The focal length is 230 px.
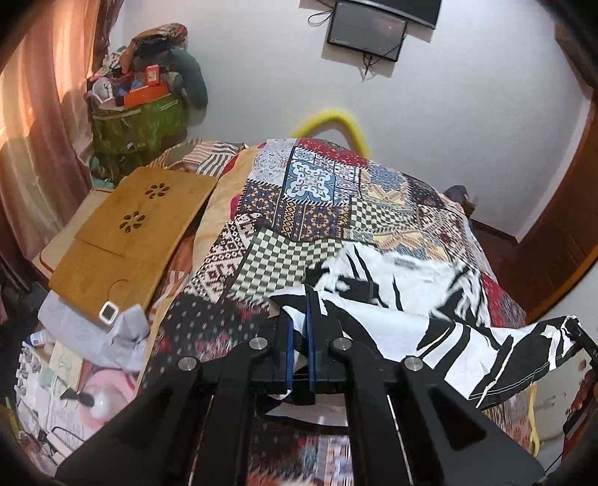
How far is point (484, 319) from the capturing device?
0.321m

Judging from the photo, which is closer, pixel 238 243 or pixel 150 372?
pixel 150 372

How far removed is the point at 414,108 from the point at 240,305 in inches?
56.30

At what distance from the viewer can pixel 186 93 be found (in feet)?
3.505

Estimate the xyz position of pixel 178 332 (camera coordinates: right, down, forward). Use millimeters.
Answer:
(-170, 128, 270)

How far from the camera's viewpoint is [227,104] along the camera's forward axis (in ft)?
4.043

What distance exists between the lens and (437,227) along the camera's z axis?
59.6 cm

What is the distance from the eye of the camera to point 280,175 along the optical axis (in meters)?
0.603

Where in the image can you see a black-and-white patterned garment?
[404,307]

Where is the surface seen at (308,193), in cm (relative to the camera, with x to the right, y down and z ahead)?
(2.3, -12.5, 58.7)

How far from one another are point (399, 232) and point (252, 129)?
1.231 m

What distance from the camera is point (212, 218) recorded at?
0.513 meters

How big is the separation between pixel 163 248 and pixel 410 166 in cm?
151.7

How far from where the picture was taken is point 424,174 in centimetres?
141.0

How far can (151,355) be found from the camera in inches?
9.50

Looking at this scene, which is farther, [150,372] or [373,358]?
[150,372]

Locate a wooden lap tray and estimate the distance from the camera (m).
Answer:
[127,239], 0.436 m

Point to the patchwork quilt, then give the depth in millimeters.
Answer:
[310, 194], 585 millimeters

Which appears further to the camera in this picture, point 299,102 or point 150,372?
point 299,102

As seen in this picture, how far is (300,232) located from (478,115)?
1505mm
